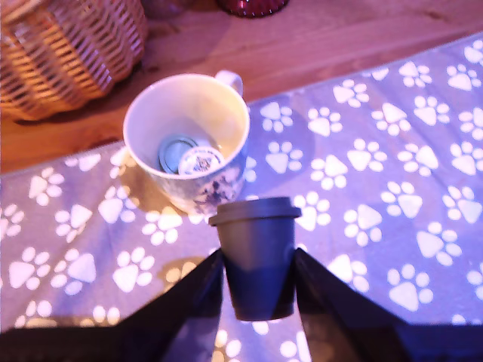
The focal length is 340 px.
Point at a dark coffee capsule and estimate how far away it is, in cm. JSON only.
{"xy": [255, 249], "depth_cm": 11.2}
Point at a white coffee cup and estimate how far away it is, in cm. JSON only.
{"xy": [218, 105], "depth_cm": 25.1}
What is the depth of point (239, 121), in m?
0.24
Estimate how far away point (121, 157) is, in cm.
30.1
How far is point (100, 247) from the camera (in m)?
0.27
